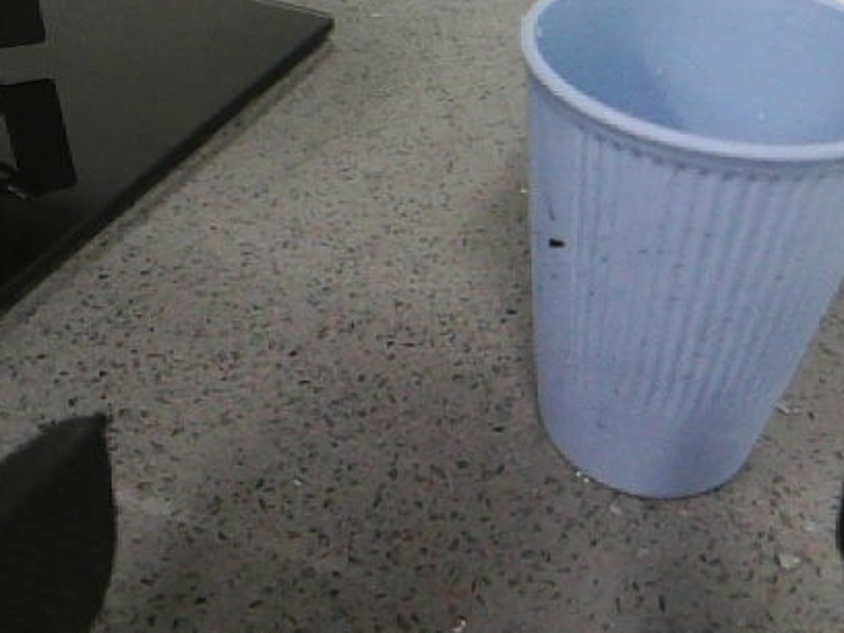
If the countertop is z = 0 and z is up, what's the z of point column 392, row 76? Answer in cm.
0.0 cm

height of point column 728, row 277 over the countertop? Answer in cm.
8.1 cm

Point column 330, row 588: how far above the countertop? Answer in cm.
0.0 cm

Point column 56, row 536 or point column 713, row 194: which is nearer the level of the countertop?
point column 713, row 194

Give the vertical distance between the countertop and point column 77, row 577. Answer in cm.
11.4 cm

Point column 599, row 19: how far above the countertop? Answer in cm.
10.0 cm

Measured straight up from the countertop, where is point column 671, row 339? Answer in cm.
6.0 cm

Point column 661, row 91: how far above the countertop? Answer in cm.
8.3 cm

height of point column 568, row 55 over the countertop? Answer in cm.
9.6 cm

